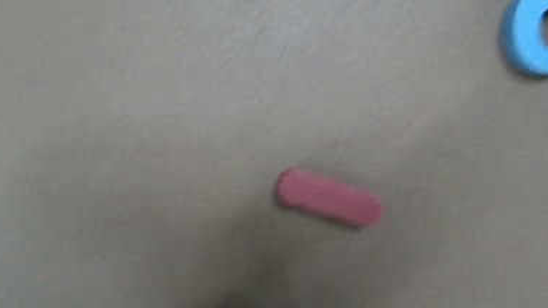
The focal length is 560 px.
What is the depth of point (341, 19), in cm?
15.0
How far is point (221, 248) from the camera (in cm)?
15.5
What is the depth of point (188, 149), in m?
0.15
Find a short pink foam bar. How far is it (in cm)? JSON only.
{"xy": [328, 198], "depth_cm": 15.0}
